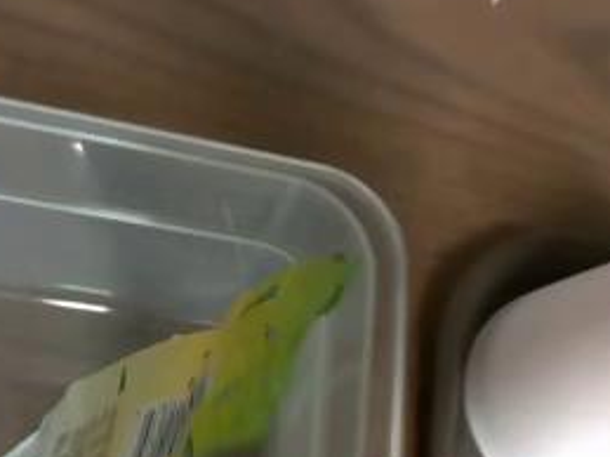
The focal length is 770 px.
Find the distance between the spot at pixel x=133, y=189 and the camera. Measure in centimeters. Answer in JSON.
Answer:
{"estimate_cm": 16.3}
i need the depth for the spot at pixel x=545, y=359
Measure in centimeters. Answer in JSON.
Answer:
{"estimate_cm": 20.9}
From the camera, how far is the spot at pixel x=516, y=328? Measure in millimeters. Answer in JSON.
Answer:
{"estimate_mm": 230}
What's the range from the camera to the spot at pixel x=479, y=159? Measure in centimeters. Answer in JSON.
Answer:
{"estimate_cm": 28.5}
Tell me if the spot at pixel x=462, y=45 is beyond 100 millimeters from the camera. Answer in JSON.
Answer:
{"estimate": true}
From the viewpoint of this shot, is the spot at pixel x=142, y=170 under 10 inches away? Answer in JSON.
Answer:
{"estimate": true}
